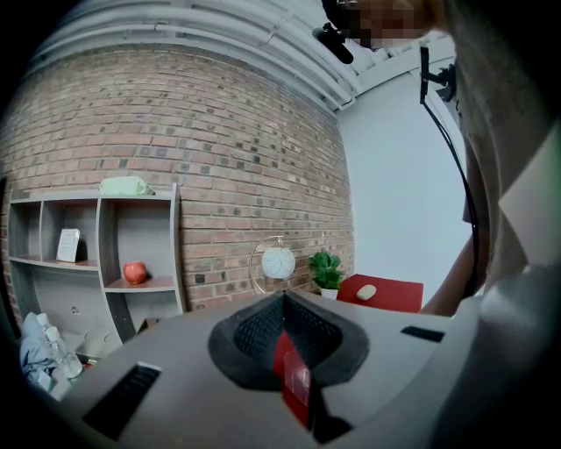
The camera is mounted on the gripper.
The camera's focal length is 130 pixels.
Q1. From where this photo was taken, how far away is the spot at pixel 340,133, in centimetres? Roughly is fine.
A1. About 133 cm.

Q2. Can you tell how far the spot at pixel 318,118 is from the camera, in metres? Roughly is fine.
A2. Depth: 1.09 m.

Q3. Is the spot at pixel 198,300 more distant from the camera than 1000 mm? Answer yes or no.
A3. no

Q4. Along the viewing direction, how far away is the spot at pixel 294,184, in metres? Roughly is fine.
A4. It's 0.82 m away.

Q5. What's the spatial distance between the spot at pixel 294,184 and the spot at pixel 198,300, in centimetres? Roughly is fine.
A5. Close to 82 cm.

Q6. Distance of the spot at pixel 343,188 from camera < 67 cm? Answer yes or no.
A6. no

